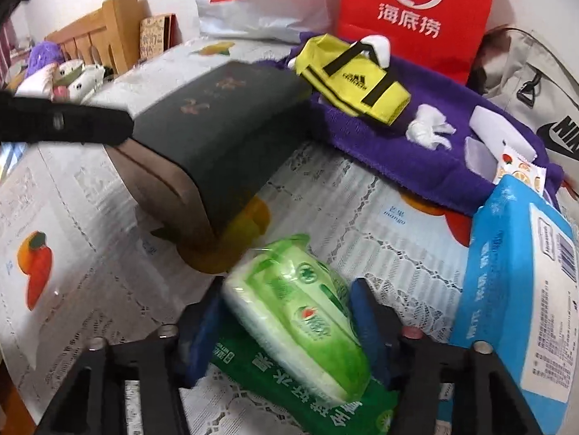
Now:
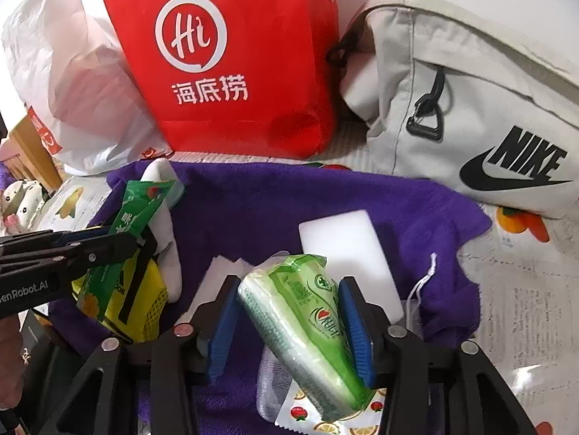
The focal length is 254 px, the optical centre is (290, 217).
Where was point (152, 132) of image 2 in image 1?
[327, 27]
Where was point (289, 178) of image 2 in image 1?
[457, 89]
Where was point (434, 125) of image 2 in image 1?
[531, 98]
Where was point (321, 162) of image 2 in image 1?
hidden
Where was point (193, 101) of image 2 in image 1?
[392, 21]
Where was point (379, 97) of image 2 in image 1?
[503, 74]
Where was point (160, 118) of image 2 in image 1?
[343, 20]
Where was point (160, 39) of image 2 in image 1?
out of view
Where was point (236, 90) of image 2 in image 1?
[431, 29]
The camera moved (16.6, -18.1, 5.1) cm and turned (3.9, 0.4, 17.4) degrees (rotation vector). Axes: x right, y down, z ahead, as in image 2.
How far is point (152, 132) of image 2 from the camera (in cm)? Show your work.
Match in image 1: (327, 27)
Lens distortion: too large to triangulate
Depth by eye ~ 31.8 cm
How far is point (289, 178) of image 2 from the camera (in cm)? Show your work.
Match in image 1: (457, 89)
Lens distortion: too large to triangulate
Depth by eye ~ 21.9 cm
